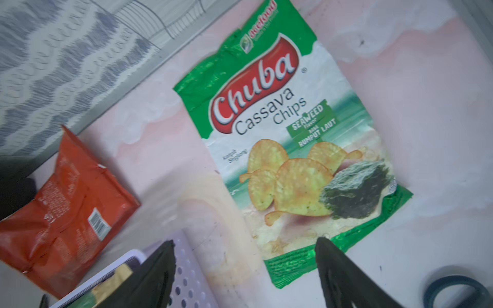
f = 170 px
Find: distance between gripper tips and the orange-red bag at column 55, row 235. I need it in cm. Tell me briefly. -> Estimated at 44.5 centimetres.
